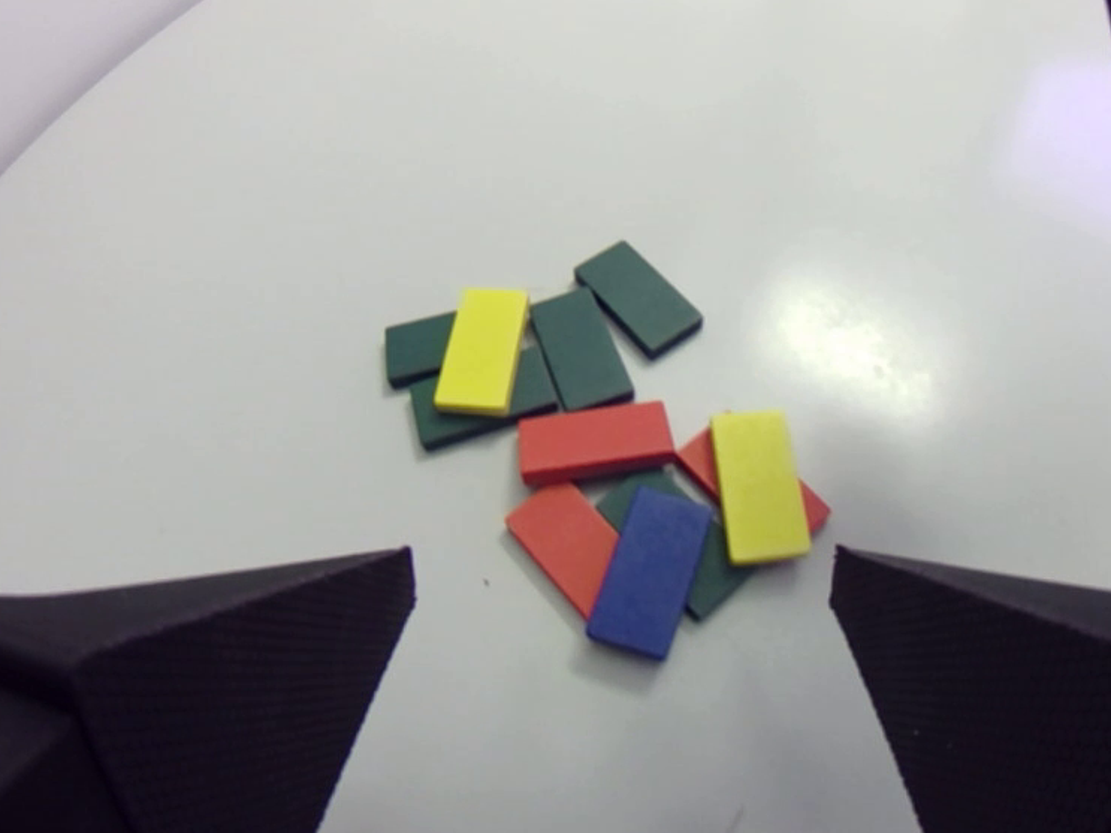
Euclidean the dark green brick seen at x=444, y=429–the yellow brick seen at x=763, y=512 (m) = 0.093
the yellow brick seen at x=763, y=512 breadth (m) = 0.021
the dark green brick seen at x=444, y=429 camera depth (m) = 0.195
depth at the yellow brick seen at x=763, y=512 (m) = 0.172
